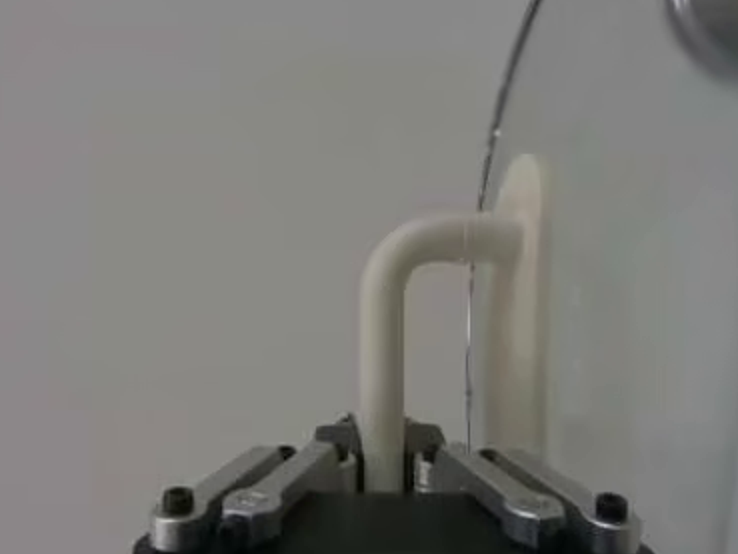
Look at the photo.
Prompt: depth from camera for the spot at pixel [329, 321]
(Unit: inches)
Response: Around 22.5 inches.

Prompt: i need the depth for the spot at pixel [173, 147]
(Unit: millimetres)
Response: 559 millimetres.

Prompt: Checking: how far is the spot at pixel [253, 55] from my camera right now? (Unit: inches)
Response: Approximately 22.0 inches.

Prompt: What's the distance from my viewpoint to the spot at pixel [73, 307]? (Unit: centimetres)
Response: Around 56.0 centimetres.

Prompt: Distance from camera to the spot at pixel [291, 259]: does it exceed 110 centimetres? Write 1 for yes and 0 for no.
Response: 0

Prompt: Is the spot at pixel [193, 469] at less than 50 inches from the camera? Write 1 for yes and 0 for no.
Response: 1

